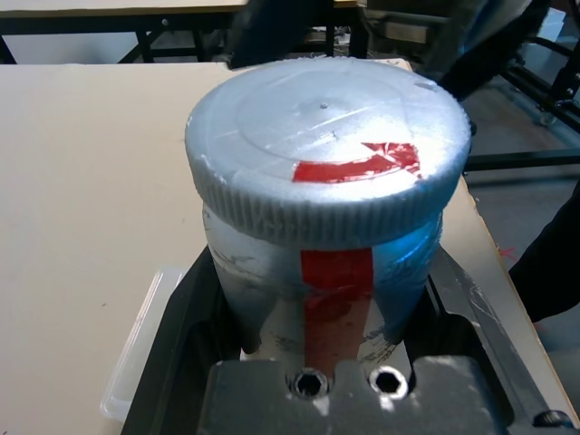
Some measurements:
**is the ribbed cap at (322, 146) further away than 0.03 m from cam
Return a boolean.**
True

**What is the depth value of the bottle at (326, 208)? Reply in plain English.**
Approximately 0.053 m.

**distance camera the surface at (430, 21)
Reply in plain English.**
I'd say 0.159 m.

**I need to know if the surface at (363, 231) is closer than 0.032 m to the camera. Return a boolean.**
False

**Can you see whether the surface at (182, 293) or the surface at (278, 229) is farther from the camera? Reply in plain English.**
It's the surface at (182, 293).

